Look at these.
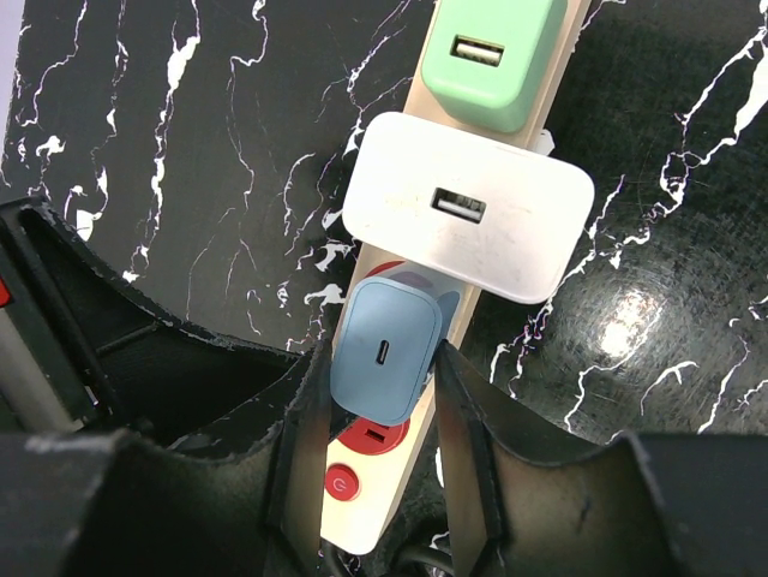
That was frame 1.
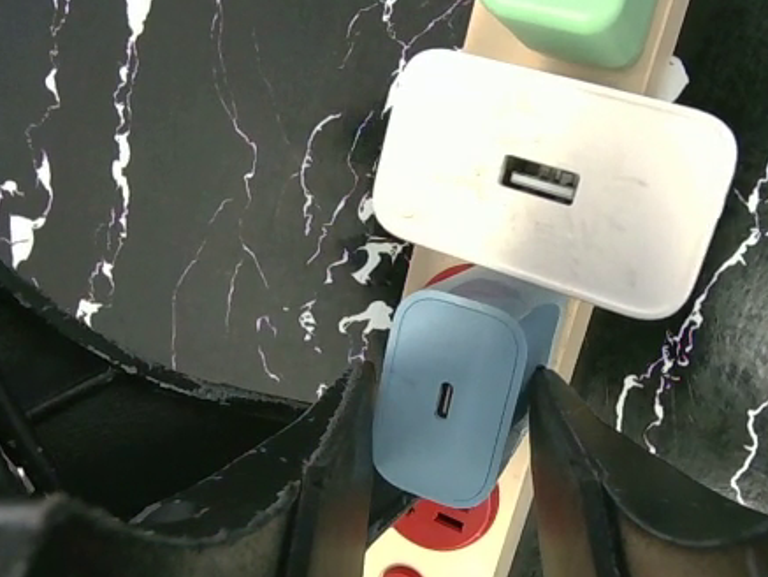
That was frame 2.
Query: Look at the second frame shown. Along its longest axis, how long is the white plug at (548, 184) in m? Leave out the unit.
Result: 0.053
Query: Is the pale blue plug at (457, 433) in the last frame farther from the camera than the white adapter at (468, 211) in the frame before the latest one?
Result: Yes.
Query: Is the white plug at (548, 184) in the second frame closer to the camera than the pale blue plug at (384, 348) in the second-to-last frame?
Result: Yes.
